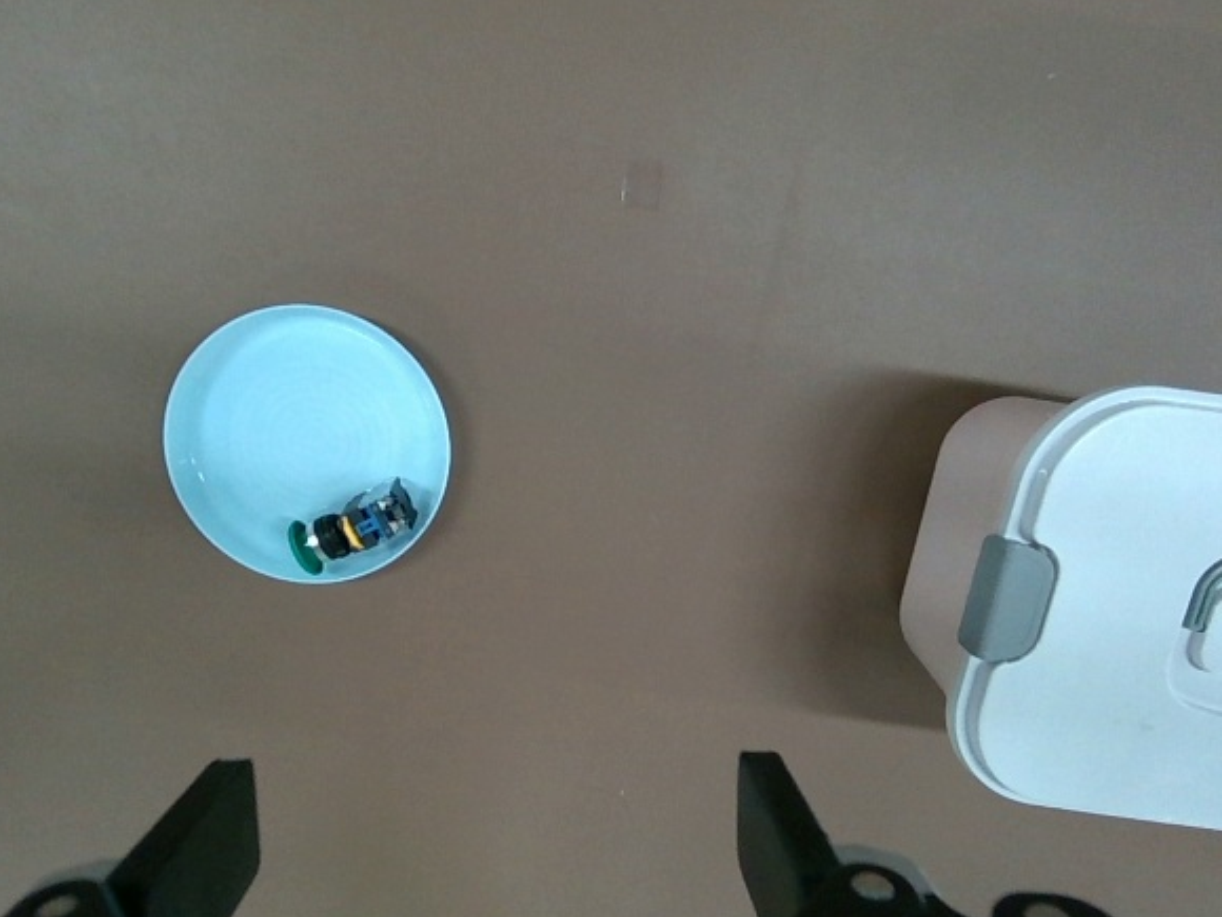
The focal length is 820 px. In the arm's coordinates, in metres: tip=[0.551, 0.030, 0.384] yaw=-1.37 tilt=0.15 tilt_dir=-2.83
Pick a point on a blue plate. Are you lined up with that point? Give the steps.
Blue plate: at (298, 410)
Spot straight below the gripper: (528, 418)
Error right in the picture: about -0.152 m
Error up in the picture: about 0.009 m
Picture right, in the arm's axes = (cos(yaw), sin(yaw)) = (cos(-1.37), sin(-1.37)) = (0.199, -0.980)
Picture up, in the arm's axes = (-sin(yaw), cos(yaw)) = (0.980, 0.199)
Move = error right * picture right + error up * picture up = -0.152 * (0.199, -0.980) + 0.009 * (0.980, 0.199) = (-0.021, 0.151) m
New position = tip + move = (0.551, 0.030) + (-0.021, 0.151) = (0.530, 0.181) m
Length of the move = sqrt((-0.021)^2 + 0.151^2) = 0.152 m
Lined up (within 0.02 m)? 0.152 >= 0.02, so no
